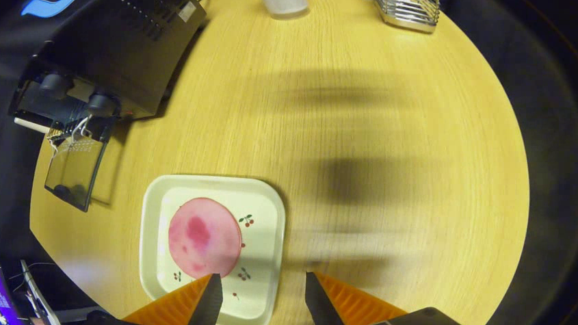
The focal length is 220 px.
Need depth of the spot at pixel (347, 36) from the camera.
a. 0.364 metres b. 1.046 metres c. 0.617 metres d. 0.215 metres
d
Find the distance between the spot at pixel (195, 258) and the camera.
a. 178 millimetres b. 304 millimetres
a
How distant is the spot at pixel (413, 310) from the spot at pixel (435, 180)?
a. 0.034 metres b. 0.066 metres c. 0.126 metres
c
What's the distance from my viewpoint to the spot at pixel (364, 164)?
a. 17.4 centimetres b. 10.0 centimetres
a
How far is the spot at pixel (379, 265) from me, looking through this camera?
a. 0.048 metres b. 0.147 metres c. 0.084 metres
b
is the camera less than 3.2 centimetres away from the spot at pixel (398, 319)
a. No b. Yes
a
